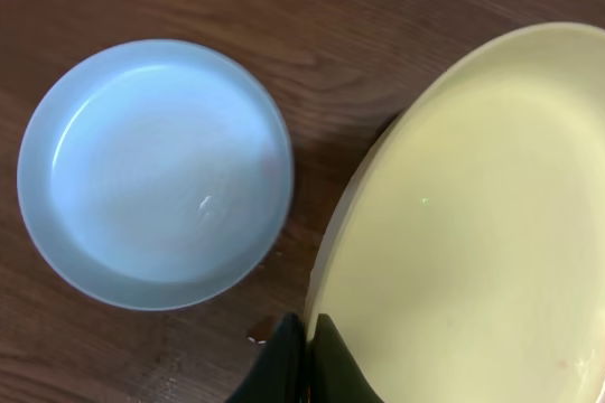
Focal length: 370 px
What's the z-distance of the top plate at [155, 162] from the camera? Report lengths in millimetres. 265 millimetres, roughly.
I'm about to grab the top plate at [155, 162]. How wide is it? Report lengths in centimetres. Somewhere near 18.6 centimetres.
